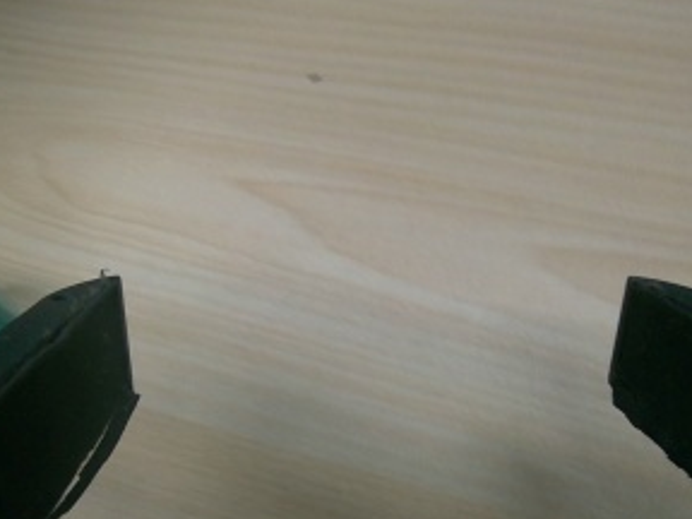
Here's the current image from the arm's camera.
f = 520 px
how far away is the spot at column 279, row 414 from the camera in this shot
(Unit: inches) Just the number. 4.7
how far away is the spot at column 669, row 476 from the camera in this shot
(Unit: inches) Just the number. 4.4
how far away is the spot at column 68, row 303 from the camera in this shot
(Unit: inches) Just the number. 2.9
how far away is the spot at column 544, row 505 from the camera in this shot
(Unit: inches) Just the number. 4.3
